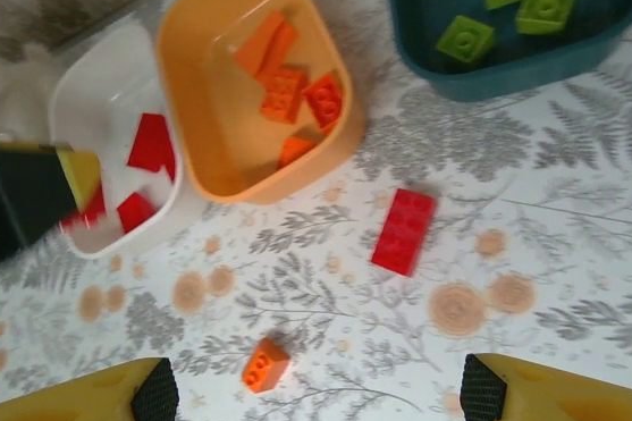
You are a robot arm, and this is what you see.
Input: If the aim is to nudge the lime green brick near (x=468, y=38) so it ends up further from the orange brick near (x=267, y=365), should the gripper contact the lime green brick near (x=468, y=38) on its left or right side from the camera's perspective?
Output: left
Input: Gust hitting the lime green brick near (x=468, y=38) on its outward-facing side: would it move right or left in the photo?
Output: left
